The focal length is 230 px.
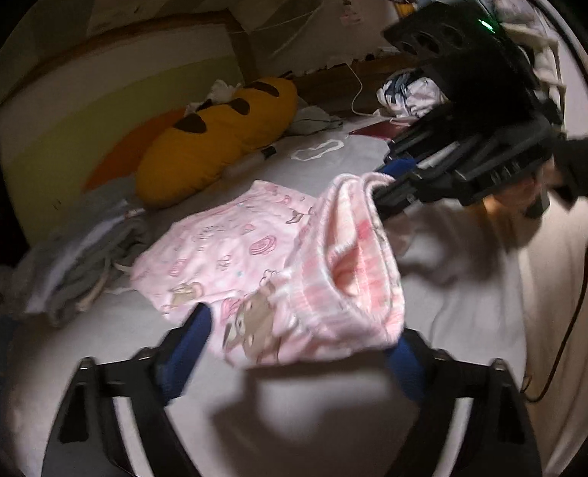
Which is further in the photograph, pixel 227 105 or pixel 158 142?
pixel 227 105

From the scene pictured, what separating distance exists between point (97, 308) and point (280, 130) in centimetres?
76.7

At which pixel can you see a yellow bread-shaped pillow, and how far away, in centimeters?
(216,141), 56.6 centimeters

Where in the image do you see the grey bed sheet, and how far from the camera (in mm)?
(312, 414), 111 mm

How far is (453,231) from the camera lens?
0.672 feet

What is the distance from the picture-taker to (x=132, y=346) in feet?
0.60

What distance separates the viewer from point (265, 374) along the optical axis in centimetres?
14.0

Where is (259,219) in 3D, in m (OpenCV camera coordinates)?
(-0.043, -0.024, 0.289)

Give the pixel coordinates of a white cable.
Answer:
[361, 86]

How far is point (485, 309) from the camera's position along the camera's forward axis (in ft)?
0.44

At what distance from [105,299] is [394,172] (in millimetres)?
427

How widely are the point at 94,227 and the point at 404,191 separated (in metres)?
0.47

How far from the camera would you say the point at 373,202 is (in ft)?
0.42

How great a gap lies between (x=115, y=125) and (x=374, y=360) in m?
1.23

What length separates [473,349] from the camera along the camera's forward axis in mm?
114

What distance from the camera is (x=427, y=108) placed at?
0.52 meters

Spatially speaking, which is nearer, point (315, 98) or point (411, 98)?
point (411, 98)

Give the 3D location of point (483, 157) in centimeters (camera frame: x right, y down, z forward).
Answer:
(9.8, -4.2, 8.6)

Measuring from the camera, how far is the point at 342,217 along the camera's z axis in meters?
0.11

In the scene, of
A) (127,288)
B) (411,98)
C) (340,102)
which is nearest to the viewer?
(127,288)
